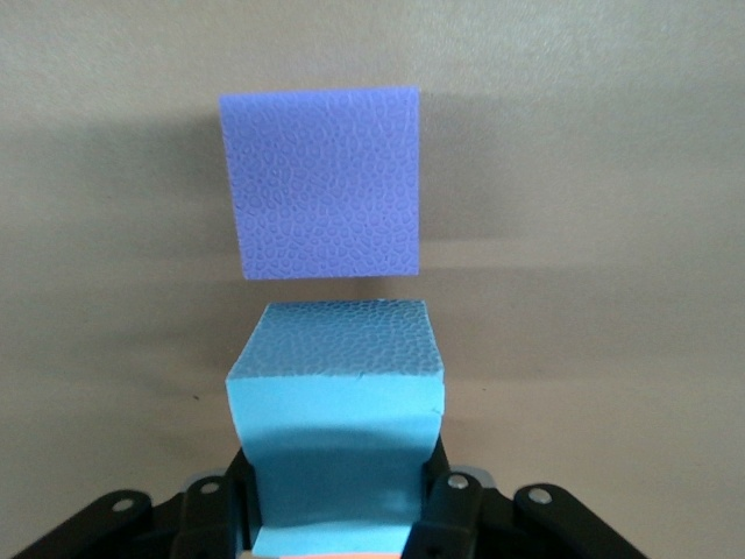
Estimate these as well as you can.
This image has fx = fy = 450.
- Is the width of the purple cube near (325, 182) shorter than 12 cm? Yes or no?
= yes
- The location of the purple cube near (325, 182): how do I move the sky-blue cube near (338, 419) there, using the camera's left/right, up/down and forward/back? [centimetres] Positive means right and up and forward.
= -0.6, +7.2, +1.9
